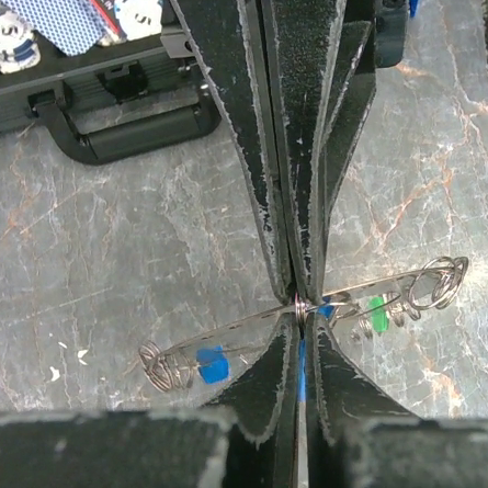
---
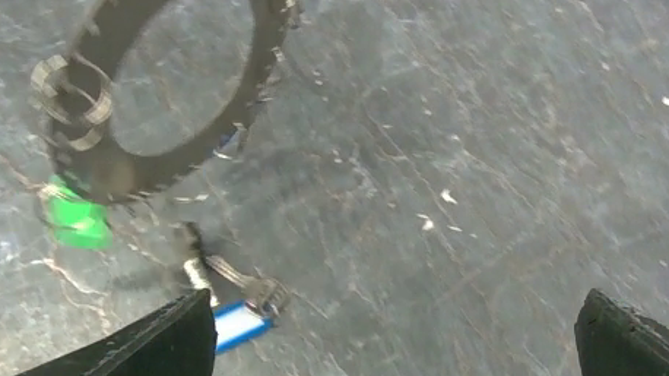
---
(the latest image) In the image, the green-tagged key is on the left.
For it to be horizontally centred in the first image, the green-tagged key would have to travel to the left.
